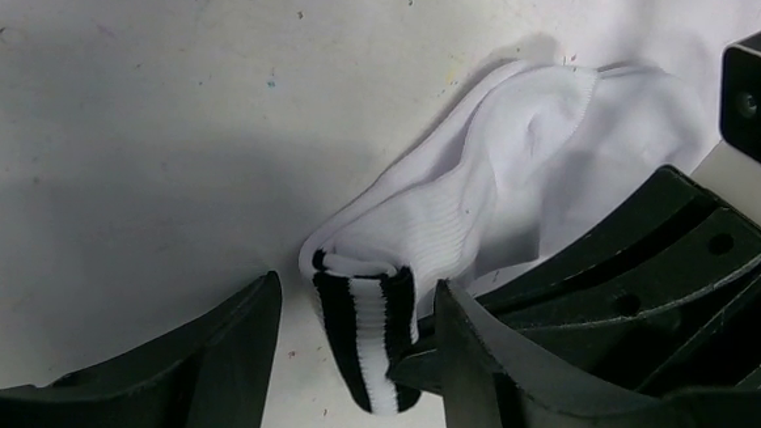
How far off is the white sock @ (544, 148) from the hand's fingertips? Report lengths in centimetres.
approximately 11.5 cm

